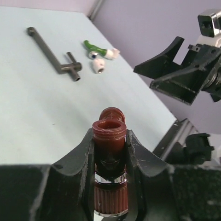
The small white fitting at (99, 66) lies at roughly 26 inches from the camera.
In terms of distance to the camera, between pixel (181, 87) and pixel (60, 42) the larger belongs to pixel (60, 42).
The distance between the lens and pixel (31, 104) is 18 inches.
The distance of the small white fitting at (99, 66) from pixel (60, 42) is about 7 inches.
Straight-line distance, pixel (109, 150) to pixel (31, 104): 16 inches.
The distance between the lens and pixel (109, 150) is 5 inches.
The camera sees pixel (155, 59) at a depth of 15 inches.
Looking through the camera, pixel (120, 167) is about 5 inches away.
